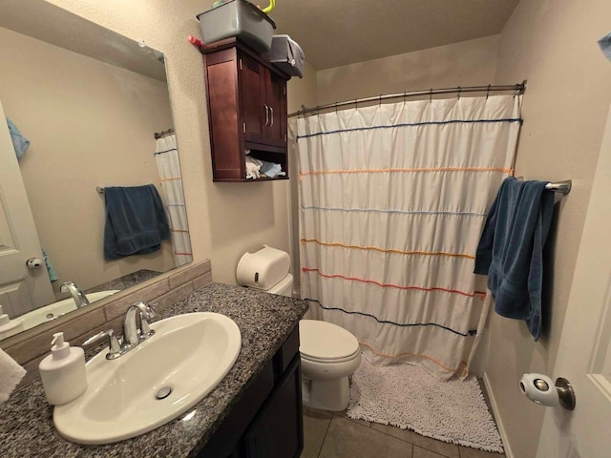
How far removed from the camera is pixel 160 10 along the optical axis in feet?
3.28

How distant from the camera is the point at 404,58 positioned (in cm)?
204

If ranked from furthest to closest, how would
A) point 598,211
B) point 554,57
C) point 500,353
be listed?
point 500,353, point 554,57, point 598,211

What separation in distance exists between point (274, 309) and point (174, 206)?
64 centimetres

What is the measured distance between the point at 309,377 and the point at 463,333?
3.50ft

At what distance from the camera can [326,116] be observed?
5.72ft

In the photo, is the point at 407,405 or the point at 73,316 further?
the point at 407,405

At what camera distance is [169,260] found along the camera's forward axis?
3.62ft

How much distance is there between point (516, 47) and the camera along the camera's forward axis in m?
1.46

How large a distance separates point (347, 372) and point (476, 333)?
3.09 feet

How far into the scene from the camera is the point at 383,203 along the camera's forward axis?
1.67 meters

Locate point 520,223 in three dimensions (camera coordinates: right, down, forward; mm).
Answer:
(896, -22, 1024)

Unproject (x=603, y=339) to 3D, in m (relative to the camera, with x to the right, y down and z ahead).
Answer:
(0.55, 0.20, 0.45)

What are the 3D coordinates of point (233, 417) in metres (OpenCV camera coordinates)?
(-0.20, 0.51, 0.67)

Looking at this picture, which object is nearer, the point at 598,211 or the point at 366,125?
the point at 598,211

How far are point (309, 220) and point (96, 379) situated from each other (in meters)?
1.52

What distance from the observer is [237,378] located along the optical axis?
2.19 ft

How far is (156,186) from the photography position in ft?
3.40

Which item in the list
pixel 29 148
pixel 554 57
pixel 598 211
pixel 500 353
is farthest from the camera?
pixel 500 353

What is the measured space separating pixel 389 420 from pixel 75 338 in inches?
63.5

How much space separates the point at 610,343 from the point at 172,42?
161 cm

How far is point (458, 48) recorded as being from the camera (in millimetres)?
1900

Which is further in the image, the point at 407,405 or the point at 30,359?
the point at 407,405
